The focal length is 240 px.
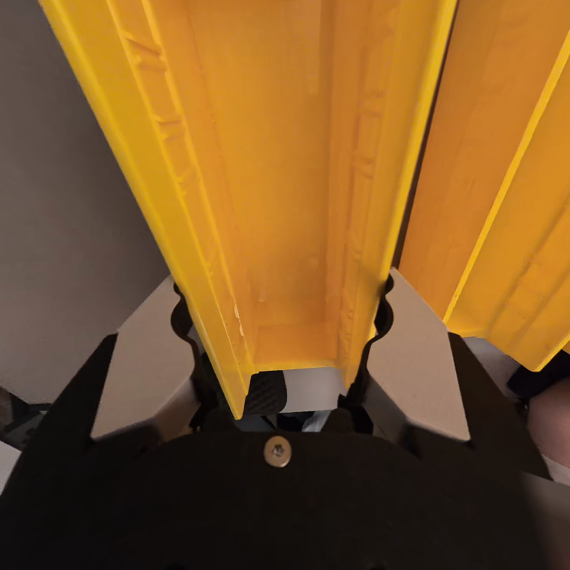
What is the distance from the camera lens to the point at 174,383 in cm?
6.8

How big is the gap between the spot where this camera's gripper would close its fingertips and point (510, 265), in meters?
0.21

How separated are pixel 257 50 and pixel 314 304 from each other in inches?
7.72

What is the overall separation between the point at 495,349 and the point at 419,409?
0.41m

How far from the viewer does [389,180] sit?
97 millimetres

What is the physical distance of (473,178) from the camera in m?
0.14

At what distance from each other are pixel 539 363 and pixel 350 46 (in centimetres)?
27.7

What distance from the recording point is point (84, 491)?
48mm

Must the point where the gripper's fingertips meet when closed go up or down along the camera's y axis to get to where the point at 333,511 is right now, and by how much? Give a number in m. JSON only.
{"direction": "down", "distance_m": 0.054}

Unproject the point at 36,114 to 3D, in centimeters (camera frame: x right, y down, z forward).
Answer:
(-18.2, -12.5, 17.5)

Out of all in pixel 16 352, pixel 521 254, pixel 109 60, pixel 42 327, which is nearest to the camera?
pixel 109 60

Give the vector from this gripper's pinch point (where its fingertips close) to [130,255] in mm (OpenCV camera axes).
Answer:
(-160, -16, 96)

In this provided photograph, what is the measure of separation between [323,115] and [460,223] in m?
0.11

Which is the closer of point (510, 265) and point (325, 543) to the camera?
point (325, 543)

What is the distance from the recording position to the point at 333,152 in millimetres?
155

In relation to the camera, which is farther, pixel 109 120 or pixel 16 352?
pixel 16 352

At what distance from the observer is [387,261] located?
11.2 centimetres

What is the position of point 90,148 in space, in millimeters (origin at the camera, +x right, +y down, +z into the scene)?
(-153, -108, 189)

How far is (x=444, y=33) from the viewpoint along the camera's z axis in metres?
0.07

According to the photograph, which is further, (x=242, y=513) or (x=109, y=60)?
(x=109, y=60)

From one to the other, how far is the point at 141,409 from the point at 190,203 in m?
0.09

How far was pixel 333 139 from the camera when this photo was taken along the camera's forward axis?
15.2 centimetres

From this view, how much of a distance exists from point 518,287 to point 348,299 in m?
0.17

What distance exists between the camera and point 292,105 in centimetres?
15.3

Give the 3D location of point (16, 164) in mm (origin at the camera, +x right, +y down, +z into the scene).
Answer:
(-219, -98, 194)

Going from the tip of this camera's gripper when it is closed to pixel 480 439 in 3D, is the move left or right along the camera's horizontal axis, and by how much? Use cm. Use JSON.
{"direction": "right", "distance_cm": 4.6}

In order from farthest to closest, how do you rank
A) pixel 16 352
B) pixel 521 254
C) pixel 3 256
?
1. pixel 16 352
2. pixel 3 256
3. pixel 521 254
